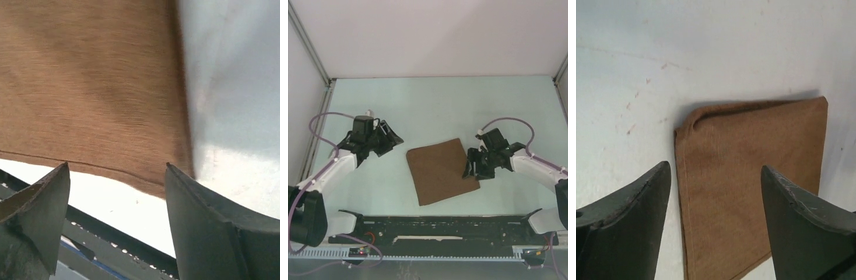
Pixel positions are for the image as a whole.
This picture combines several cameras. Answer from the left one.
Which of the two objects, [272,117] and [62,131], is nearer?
[272,117]

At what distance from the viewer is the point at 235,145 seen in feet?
0.500

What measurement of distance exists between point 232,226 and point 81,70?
0.426 ft

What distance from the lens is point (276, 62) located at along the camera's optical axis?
121 mm

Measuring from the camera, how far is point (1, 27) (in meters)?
0.169

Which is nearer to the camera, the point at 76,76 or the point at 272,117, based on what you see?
the point at 272,117

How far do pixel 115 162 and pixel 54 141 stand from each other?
62mm

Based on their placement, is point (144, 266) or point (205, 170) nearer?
point (205, 170)

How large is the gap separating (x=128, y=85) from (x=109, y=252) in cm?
21.2

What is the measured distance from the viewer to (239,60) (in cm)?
12.7

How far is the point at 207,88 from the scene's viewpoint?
141 mm

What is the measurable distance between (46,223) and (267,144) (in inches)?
4.77

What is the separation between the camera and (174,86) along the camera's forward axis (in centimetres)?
14.2

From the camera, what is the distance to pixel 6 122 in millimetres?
231

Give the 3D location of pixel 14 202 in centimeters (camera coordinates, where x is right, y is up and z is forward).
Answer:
(-4.5, -2.2, 8.6)

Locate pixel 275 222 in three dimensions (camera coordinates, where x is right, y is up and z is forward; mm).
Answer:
(39, -24, 75)

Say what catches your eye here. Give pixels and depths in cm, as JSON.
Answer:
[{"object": "napkin", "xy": [62, 82], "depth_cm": 17.2}]

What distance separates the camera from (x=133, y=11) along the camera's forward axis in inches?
5.05
